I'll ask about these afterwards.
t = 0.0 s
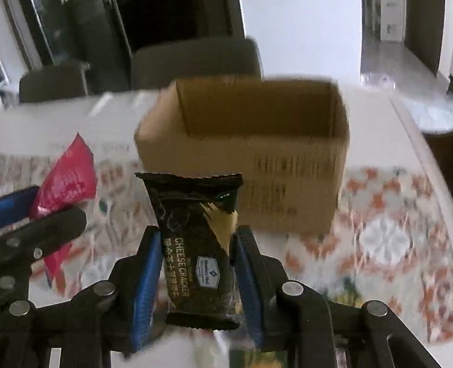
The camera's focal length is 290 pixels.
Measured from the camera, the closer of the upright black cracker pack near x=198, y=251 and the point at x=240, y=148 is the upright black cracker pack near x=198, y=251.
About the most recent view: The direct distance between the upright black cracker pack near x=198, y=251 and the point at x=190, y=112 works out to 0.353 m.
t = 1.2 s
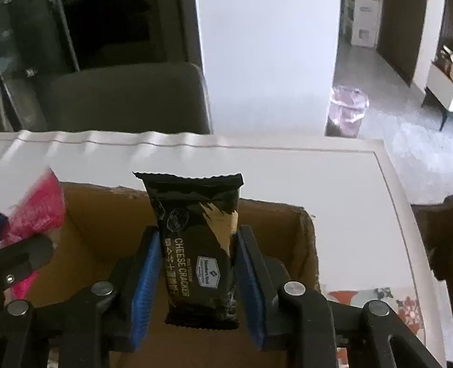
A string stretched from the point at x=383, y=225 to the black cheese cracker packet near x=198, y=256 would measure 0.349 m.
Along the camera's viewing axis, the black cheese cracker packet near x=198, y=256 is 0.113 m out.
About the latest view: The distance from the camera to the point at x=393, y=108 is 1.923 m.
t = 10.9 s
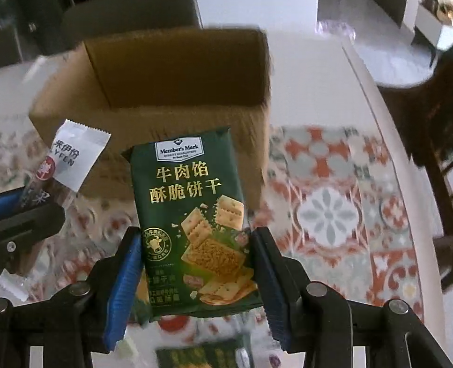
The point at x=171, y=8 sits 0.570 m from the camera.
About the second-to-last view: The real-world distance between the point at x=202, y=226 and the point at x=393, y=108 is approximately 2.312 m.
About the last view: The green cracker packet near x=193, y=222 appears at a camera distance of 0.114 m.
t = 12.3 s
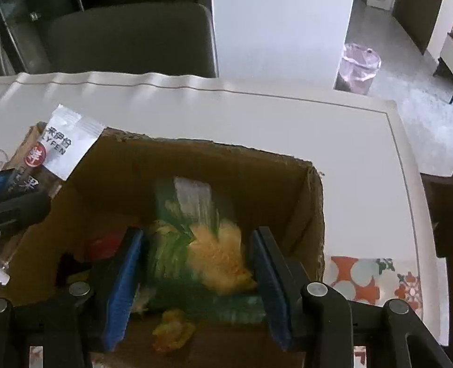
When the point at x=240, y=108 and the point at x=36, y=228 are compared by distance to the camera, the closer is the point at x=36, y=228.
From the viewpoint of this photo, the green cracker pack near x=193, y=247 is 0.112 m away.
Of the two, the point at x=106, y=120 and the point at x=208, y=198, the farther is the point at x=106, y=120.
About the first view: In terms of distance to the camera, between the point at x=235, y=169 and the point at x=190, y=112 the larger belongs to the point at x=190, y=112.
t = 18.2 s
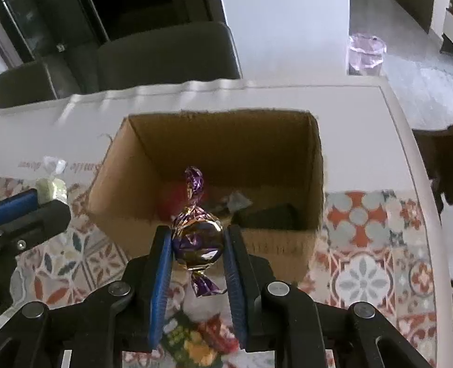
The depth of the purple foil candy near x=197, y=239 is 0.113 m.
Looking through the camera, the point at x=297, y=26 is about 1.180 m away.
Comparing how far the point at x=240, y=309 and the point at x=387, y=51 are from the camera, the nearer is the point at x=240, y=309.
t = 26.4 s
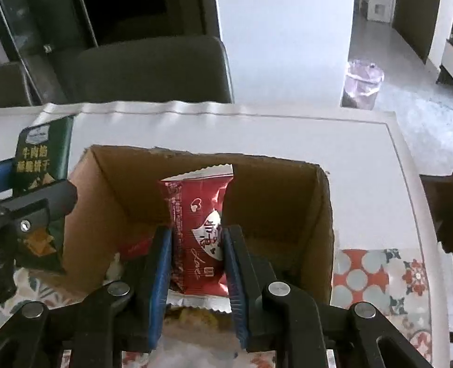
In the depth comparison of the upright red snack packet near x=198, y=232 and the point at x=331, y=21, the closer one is the upright red snack packet near x=198, y=232.
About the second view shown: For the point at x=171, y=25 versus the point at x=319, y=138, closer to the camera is the point at x=319, y=138.
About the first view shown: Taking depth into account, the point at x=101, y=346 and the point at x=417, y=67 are 3.168 m apart.
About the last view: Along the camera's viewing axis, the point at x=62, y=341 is 0.059 m out.
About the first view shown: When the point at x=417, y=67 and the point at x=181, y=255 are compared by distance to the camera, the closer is the point at x=181, y=255.
